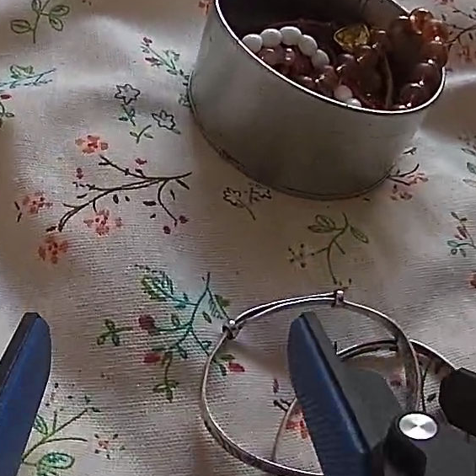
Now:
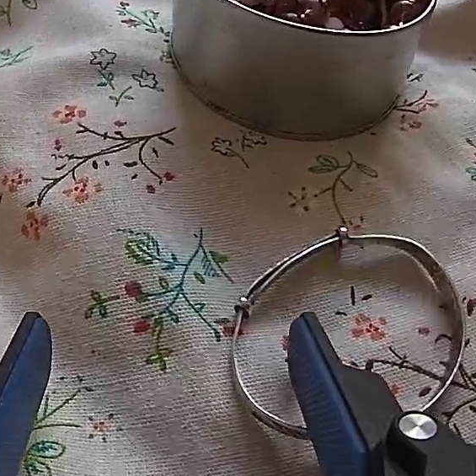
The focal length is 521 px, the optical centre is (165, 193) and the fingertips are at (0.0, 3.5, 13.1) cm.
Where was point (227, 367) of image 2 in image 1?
[228, 400]
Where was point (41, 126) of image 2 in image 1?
[64, 152]
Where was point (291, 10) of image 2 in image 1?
[306, 73]
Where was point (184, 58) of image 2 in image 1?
[202, 104]
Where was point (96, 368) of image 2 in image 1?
[104, 391]
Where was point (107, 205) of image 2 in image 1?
[126, 240]
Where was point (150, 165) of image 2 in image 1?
[167, 206]
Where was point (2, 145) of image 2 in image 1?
[26, 165]
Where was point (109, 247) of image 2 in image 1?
[125, 280]
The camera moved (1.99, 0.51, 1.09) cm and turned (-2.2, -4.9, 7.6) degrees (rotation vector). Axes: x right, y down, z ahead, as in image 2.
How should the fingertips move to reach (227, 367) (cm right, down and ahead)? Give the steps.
Same point in image 1: (228, 400)
Lens distortion: significant, but it mostly cancels in the depth
With the camera's turn undone = (228, 400) rotated by (2.2, 4.9, -7.6) degrees = (298, 367)
Parallax in x = 298 - 227 = 71 px
Pixels from centre = 298 - 165 = 133 px
Depth = (focal length × move right - pixels from centre × move ahead) / parallax = (521 × 1.99 - 133 × 1.09) / 71 = (1036.79 - 144.97) / 71 = 891.82 / 71 = 12.6 cm
Right of the camera ≈ 1.6 cm
Down from the camera ≈ 4.4 cm
From the fingertips = (right, down, depth) - fingertips = (1.6, 4.4, 12.6) - (0.0, 3.5, 13.1) = (1.6, 0.9, -0.5) cm
Between the fingers? yes
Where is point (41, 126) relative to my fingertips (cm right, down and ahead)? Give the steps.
Same point in image 1: (64, 152)
Lens distortion: small
With the camera's turn undone = (64, 152) rotated by (2.2, 4.9, -7.6) degrees = (103, 143)
Parallax in x = 103 - 41 = 62 px
Pixels from centre = 103 - 165 = -62 px
Depth = (focal length × move right - pixels from centre × move ahead) / parallax = (521 × 1.99 - (-62) × 1.09) / 62 = (1036.79 - (-67.58)) / 62 = 1104.37 / 62 = 17.8 cm
Right of the camera = (x - centre x) × depth / focal length = (41 - 165) × 17.8 / 521 = -4.2 cm
Down from the camera = (y - centre y) × depth / focal length = (126 - 193) × 17.8 / 521 = -2.3 cm
From the fingertips = (right, down, depth) - fingertips = (-4.2, -2.3, 17.8) - (0.0, 3.5, 13.1) = (-4.2, -5.8, 4.7) cm
Between the fingers? no
